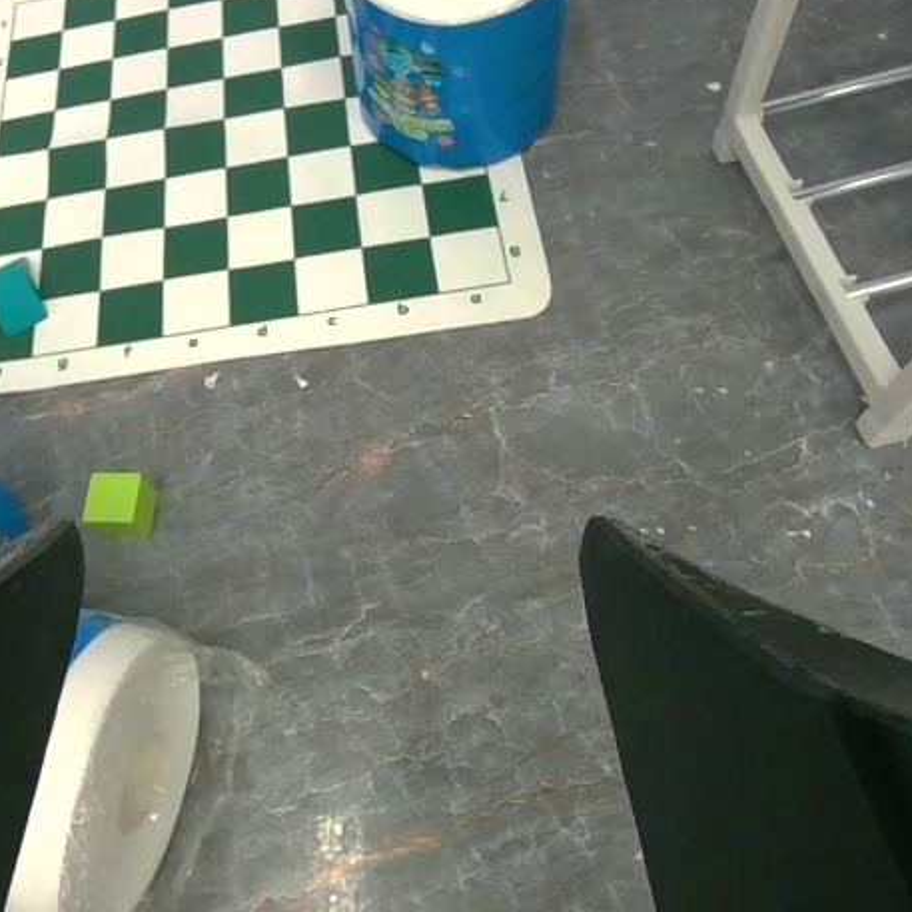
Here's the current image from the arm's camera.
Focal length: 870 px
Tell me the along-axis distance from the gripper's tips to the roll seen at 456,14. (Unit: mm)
approximately 316 mm
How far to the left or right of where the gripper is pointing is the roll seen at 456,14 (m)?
right 0.055 m
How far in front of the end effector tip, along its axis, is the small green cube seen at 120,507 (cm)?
approximately 14.8 cm
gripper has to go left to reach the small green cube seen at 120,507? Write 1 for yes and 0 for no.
1
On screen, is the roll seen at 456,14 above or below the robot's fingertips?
above
